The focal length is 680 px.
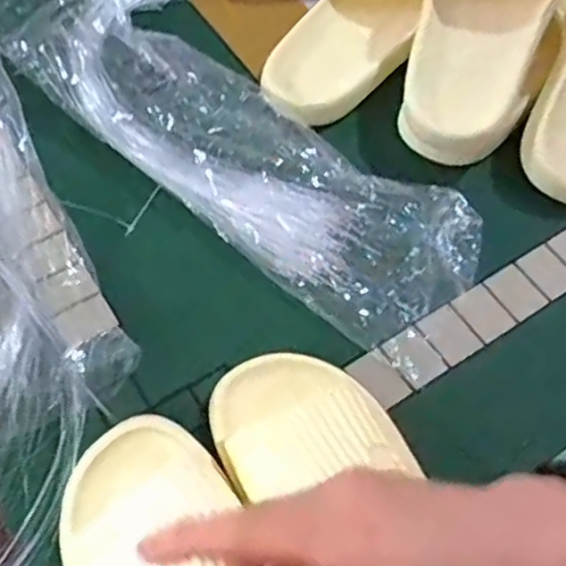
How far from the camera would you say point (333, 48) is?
22.41 inches

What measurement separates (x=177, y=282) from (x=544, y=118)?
11.92 inches

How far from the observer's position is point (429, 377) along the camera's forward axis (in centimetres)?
46.2

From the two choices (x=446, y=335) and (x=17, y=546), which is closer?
(x=17, y=546)

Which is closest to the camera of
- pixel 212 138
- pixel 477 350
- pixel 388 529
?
pixel 388 529

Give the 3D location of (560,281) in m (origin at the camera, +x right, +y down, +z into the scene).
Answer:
(0.202, -0.001, 0.499)

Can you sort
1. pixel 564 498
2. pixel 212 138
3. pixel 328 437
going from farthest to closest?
pixel 212 138, pixel 328 437, pixel 564 498

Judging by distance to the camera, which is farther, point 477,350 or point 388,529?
point 477,350

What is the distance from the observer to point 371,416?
1.344ft

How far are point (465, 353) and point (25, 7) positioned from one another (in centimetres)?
44.2

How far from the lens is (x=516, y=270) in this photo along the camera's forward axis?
498 millimetres

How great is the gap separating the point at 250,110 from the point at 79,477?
29.8 cm

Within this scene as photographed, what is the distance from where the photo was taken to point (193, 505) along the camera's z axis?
400 millimetres

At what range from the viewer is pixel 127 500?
1.306ft

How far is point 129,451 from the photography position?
1.341 feet

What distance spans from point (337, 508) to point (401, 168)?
0.359m

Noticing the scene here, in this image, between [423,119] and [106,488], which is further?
[423,119]

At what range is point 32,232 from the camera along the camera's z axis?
0.503 metres

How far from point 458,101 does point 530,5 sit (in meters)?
0.091

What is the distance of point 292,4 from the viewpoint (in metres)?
0.623

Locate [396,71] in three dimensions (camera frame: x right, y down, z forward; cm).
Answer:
(9.4, -17.3, 56.5)

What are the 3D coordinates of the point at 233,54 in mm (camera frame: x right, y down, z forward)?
(-43, -199, 600)

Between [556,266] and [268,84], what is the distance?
265 mm
